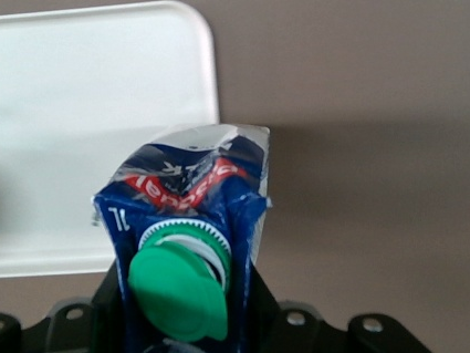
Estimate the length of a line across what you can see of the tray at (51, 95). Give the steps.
True size ≈ 22.6 cm
Edge pixels: (31, 14), (54, 274)
Size in the image = √((54 − 31)² + (274 − 14)²) = 261 px
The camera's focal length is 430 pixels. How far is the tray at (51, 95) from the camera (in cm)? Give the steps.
Distance = focal length × true size ÷ size in the image = 430 × 22.6 ÷ 261 = 37.2 cm
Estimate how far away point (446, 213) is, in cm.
36.3
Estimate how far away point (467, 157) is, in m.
0.35
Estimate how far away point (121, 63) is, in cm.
34.9
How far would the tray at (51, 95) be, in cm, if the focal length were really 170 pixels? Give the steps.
Distance = focal length × true size ÷ size in the image = 170 × 22.6 ÷ 261 = 14.7 cm
